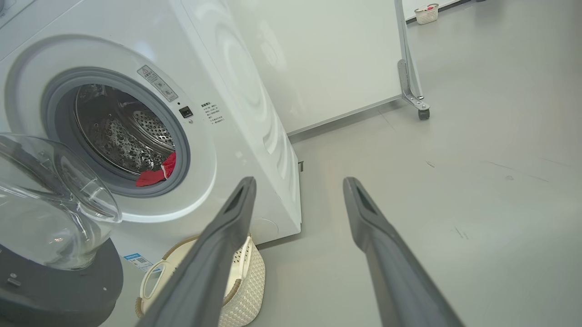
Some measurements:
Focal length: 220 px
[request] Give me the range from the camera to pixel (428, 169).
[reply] 68.1 cm
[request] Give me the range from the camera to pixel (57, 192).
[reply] 35.8 cm
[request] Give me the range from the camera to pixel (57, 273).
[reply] 31.8 cm
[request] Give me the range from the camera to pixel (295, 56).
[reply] 92.1 cm
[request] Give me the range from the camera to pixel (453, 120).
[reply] 81.0 cm
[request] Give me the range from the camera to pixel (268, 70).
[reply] 95.3 cm
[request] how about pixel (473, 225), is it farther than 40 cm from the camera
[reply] Yes
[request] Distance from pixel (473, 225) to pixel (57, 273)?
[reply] 78.6 cm
